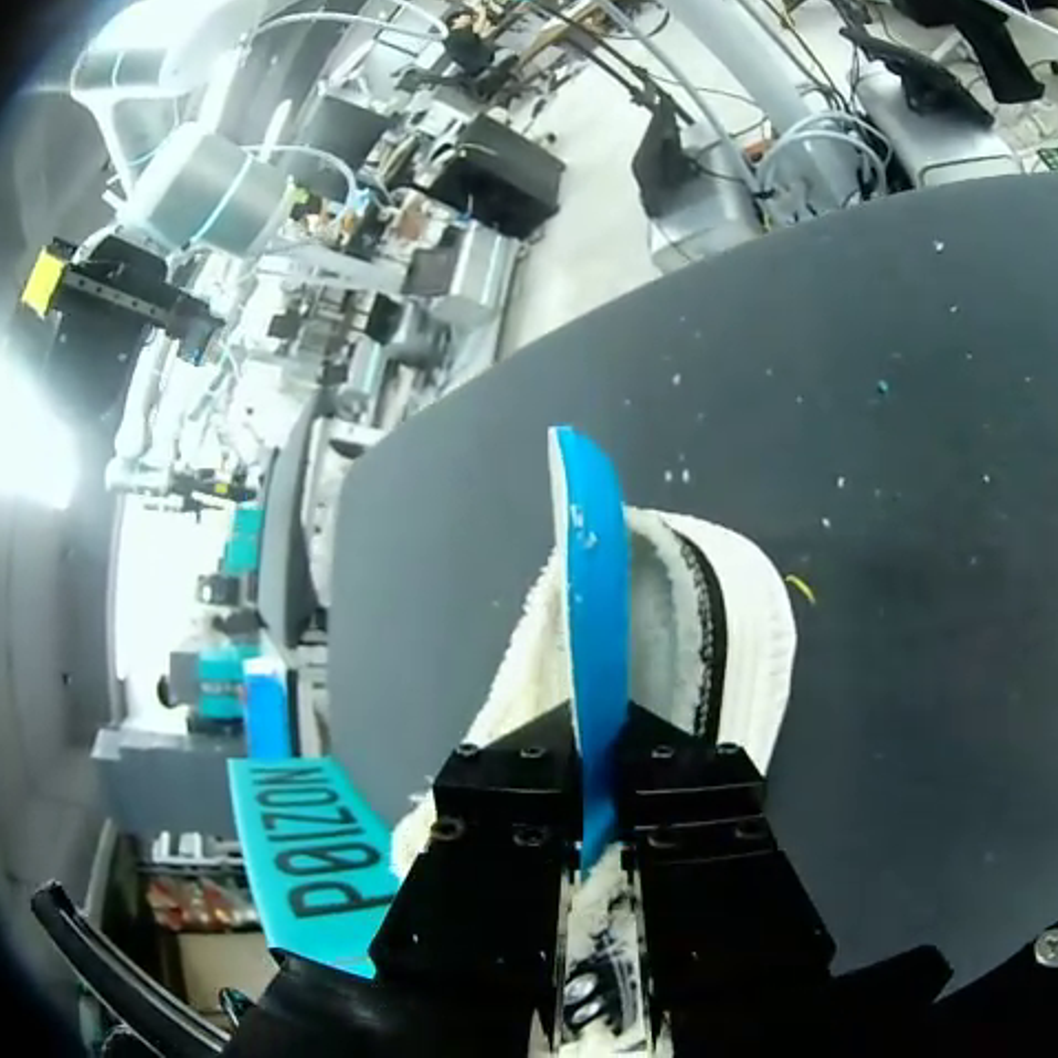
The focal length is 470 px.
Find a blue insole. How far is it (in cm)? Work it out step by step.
Position in the image: (588, 595)
Edges: (571, 649), (630, 644)
Apparent size = √((630 - 571)² + (649 - 644)²) = 59 px
Real size ≈ 1.2 cm
Depth = focal length × real size / apparent size = 470 × 1.2 / 59 = 9.6 cm
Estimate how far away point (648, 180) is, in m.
0.68
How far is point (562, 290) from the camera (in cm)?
154.2
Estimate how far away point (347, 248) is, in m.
1.63
